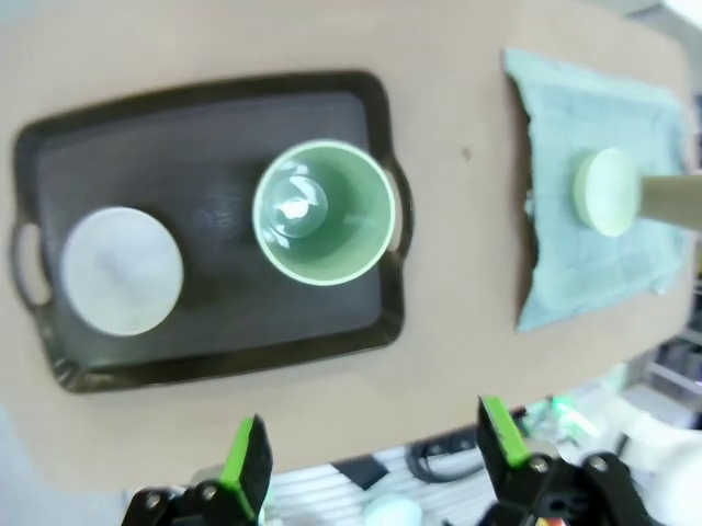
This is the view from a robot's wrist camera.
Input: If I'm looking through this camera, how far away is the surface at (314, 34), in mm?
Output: 371
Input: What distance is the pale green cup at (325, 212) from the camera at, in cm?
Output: 37.7
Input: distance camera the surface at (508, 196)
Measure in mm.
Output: 501
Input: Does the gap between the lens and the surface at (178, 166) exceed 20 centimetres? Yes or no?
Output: yes
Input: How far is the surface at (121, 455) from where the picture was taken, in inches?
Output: 15.3
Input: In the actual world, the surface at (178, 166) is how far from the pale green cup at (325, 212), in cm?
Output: 15.1
